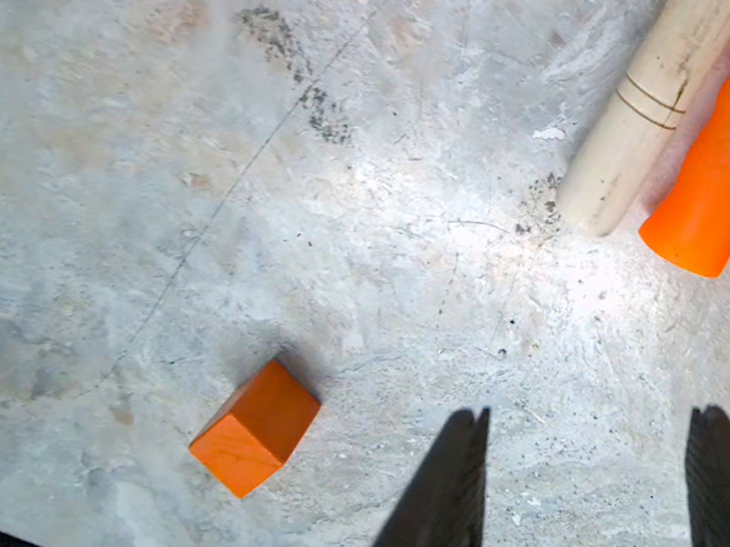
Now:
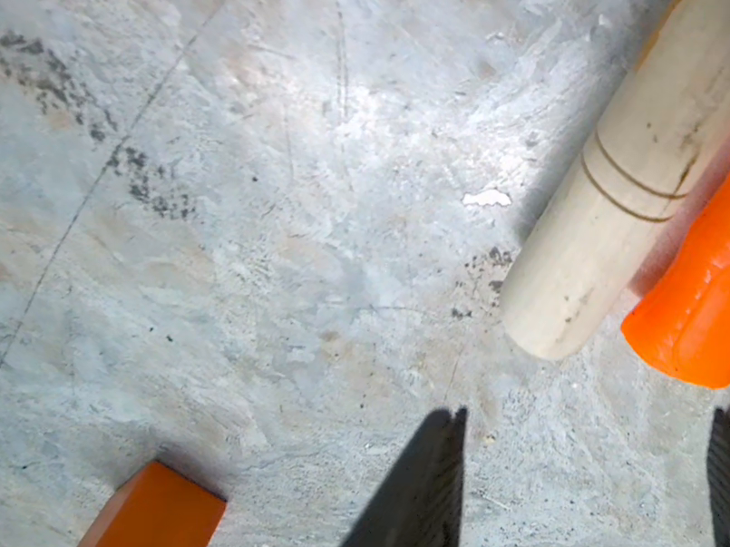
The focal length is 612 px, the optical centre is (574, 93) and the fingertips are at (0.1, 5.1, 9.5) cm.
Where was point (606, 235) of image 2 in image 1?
[629, 134]
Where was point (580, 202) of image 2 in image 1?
[613, 113]
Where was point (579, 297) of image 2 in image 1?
[610, 180]
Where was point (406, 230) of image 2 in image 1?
[491, 157]
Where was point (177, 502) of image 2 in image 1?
[286, 394]
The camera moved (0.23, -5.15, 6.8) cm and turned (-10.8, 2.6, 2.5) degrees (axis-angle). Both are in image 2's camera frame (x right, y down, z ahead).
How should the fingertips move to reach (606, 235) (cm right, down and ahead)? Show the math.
Same point in image 1: (629, 134)
Lens distortion: small
Corrected for the turn = (629, 134) rotated by (10.8, -2.6, -2.5) degrees = (600, 16)
Shift in y = 16 - 235 = -219 px
Pixels from centre = 16 - 93 = -77 px
Depth = (focal length × move down - pixels from centre × move ahead) / shift = (612 × (-5.15) - (-77) × 6.8) / (-219) = (-3151.8 - (-523.6)) / (-219) = -2628.2 / (-219) = 12.0 cm
Right of the camera ≈ 0.6 cm
Down from the camera ≈ 2.6 cm
Offset = (right, down, depth) - fingertips = (0.6, 2.6, 12.0) - (0.1, 5.1, 9.5) = (0.5, -2.5, 2.5) cm
Would closing now pinch that exact spot? no
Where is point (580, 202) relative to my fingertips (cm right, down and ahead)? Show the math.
Same point in image 1: (613, 113)
Lens distortion: small
Corrected for the turn = (613, 113) rotated by (10.8, -2.6, -2.5) degrees = (584, -4)
Shift in y = -4 - 202 = -206 px
Pixels from centre = -4 - 93 = -97 px
Depth = (focal length × move down - pixels from centre × move ahead) / shift = (612 × (-5.15) - (-97) × 6.8) / (-206) = (-3151.8 - (-659.6)) / (-206) = -2492.2 / (-206) = 12.1 cm
Right of the camera ≈ 0.1 cm
Down from the camera ≈ 2.0 cm
Offset = (right, down, depth) - fingertips = (0.1, 2.0, 12.1) - (0.1, 5.1, 9.5) = (0.0, -3.1, 2.6) cm
Would closing now pinch that exact spot? no
